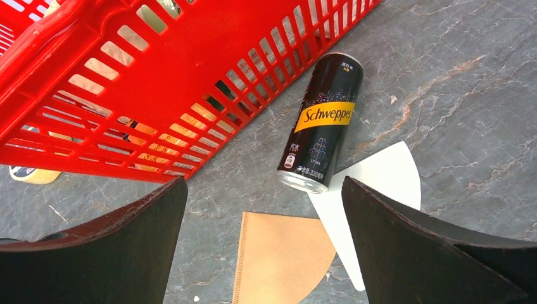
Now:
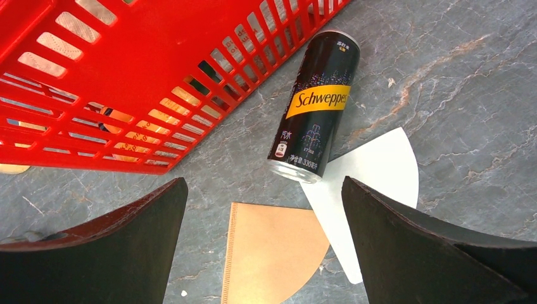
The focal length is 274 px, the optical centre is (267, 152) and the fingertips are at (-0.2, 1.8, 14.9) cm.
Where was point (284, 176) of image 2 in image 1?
[293, 187]
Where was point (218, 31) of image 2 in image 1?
[233, 54]
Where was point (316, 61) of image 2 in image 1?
[323, 80]
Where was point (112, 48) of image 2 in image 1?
[142, 70]
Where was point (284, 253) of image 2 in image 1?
[292, 260]
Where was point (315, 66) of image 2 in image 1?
[321, 84]
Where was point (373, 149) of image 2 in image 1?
[377, 160]
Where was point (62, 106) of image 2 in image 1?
[98, 120]
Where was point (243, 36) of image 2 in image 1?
[256, 58]
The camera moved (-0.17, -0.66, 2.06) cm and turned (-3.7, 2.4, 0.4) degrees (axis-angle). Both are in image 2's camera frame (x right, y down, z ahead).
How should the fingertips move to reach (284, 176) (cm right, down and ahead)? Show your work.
In image 1: (293, 187)
Lens distortion: small
Corrected for the turn = (293, 187) rotated by (3.7, -2.4, -0.4) degrees = (282, 169)
Parallax in y = 169 - 176 = -7 px, too small to triangulate
Estimated depth: about 27.9 cm
Right of the camera = (x - centre x) * depth / focal length = (284 - 267) * 27.9 / 274 = 1.7 cm
Down from the camera = (y - centre y) * depth / focal length = (176 - 152) * 27.9 / 274 = 2.4 cm
Offset = (right, down, depth) - fingertips = (1.7, 2.4, 27.9) - (-0.2, 1.8, 14.9) = (1.9, 0.6, 13.0) cm
Between the fingers? no
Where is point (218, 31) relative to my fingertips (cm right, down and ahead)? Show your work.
In image 1: (233, 54)
Lens distortion: small
Corrected for the turn = (233, 54) rotated by (3.7, -2.4, -0.4) degrees = (219, 33)
Parallax in y = 33 - 31 = 2 px, too small to triangulate
Estimated depth: about 22.5 cm
Right of the camera = (x - centre x) * depth / focal length = (218 - 267) * 22.5 / 274 = -4.0 cm
Down from the camera = (y - centre y) * depth / focal length = (31 - 152) * 22.5 / 274 = -9.9 cm
Offset = (right, down, depth) - fingertips = (-4.0, -9.9, 22.5) - (-0.2, 1.8, 14.9) = (-3.8, -11.7, 7.6) cm
Between the fingers? no
